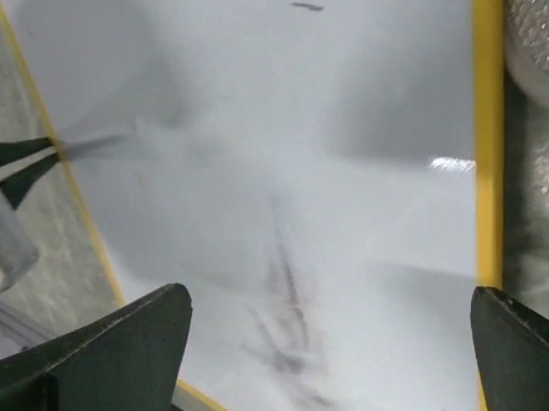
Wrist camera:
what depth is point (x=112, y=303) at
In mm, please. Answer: Maybe 422 mm.
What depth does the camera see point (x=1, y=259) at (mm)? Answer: Roughly 195 mm.
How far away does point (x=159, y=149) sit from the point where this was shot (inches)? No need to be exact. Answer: The camera is 11 in from point (x=159, y=149).
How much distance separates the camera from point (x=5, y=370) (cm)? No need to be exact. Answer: Its depth is about 9 cm.
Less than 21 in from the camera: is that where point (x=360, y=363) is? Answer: Yes.
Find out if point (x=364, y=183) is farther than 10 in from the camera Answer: No.
